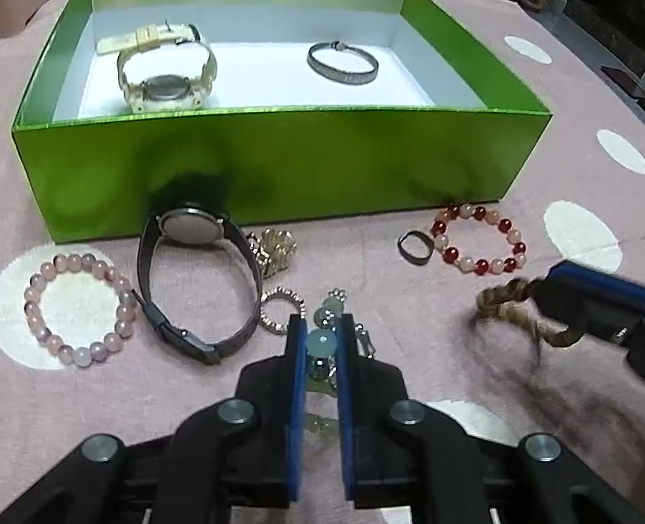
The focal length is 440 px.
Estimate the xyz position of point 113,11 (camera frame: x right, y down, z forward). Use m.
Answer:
(-0.165, -0.192, 0.274)

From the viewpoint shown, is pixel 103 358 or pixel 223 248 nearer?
pixel 103 358

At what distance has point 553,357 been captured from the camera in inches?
8.41

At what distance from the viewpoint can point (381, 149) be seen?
0.205 meters

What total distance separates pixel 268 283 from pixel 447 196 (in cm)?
12.1

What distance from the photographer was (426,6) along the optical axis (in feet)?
1.024

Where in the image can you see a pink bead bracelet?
(79, 309)

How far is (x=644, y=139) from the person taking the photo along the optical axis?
415 millimetres

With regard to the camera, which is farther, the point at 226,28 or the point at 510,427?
the point at 226,28

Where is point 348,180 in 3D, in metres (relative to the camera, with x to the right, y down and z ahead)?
(0.013, -0.041, 0.218)

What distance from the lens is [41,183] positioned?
0.529 feet

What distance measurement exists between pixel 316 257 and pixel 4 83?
28.4 cm

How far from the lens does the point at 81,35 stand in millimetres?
246

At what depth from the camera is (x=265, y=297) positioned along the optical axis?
0.202 meters

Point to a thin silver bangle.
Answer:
(342, 62)

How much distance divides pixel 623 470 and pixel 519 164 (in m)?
0.194

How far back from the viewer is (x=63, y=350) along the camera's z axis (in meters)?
0.163

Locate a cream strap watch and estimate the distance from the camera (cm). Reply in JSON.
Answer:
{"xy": [165, 76], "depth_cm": 26.2}

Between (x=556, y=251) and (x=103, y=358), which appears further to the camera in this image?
(x=556, y=251)

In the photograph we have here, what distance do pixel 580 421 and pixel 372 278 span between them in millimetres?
138
